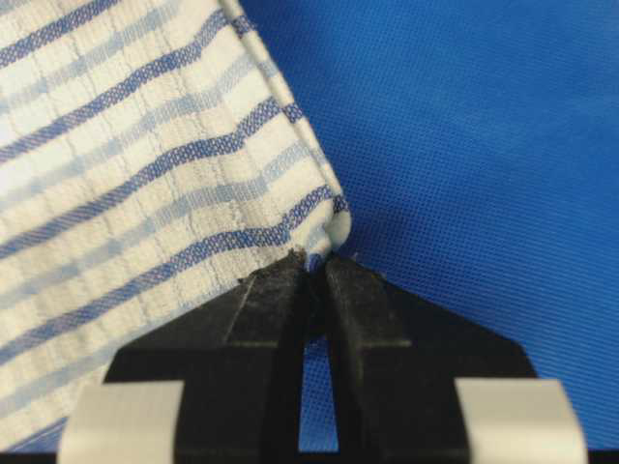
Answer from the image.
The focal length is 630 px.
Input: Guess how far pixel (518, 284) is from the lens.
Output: 18.2 centimetres.
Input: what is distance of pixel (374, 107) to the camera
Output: That's 18.8 centimetres.
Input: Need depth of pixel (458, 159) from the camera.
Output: The camera is 18.7 centimetres from pixel (458, 159).
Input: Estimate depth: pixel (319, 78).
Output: Somewhere near 18.9 centimetres.
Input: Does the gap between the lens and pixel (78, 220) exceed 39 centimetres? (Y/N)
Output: N
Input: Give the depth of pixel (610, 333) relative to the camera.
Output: Somewhere near 18.4 centimetres.
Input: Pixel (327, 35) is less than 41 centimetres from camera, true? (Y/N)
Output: Y
